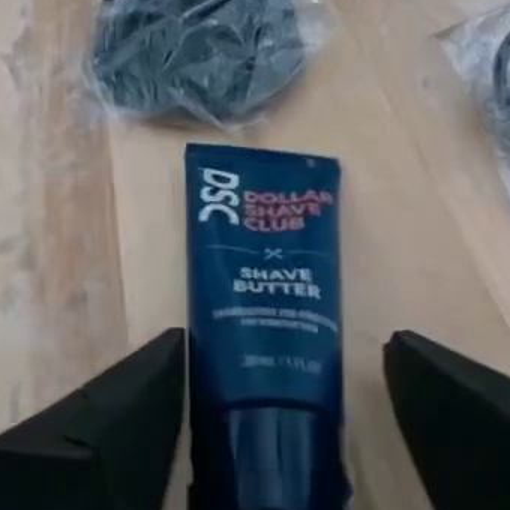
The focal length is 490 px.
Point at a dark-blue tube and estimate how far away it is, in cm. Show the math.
Position in the image: (261, 329)
Endpoints: (190, 337), (341, 334)
Span in the image = √((341 - 190)² + (337 - 334)²) = 151 px
Real span ≈ 3.2 cm
Distance from the camera = focal length × real span / span in the image = 490 × 3.2 / 151 = 10.4 cm
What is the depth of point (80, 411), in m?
0.066
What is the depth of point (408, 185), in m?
0.136
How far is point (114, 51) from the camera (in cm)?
15.5
